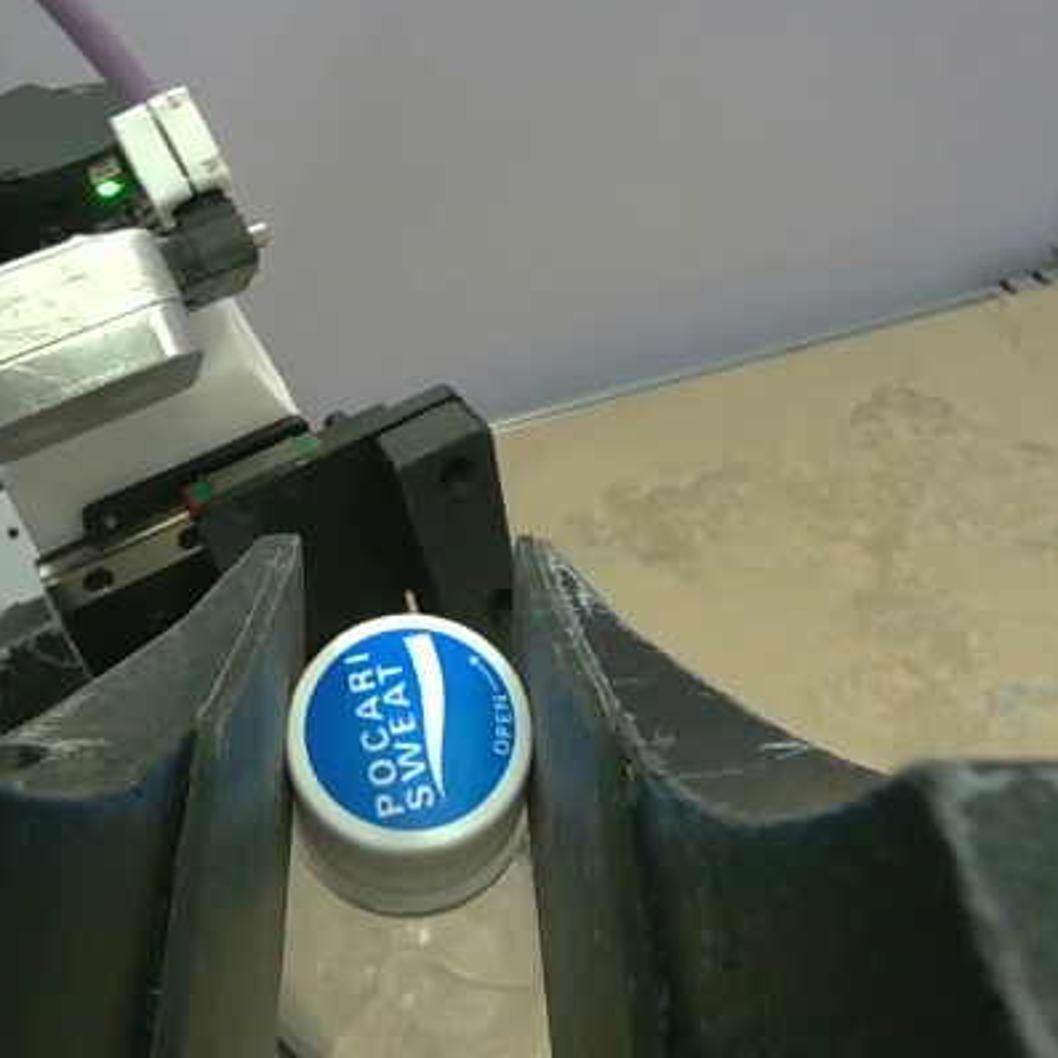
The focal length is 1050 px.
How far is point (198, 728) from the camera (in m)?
0.083
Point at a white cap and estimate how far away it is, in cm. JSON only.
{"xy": [411, 723], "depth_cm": 12.0}
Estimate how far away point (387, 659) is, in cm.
12.4
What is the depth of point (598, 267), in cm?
82.0
